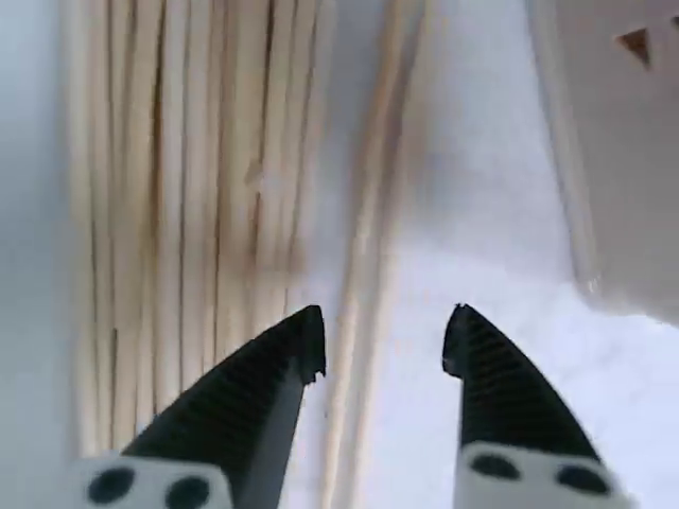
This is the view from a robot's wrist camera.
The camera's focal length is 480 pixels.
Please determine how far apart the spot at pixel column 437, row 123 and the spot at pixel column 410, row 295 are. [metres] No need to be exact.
0.05
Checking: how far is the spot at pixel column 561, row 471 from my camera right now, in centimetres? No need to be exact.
8
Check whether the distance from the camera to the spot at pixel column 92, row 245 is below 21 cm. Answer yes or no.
yes
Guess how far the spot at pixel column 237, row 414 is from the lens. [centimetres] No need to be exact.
9
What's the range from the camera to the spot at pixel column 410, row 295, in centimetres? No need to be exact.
15
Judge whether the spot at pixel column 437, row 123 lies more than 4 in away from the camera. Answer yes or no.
yes
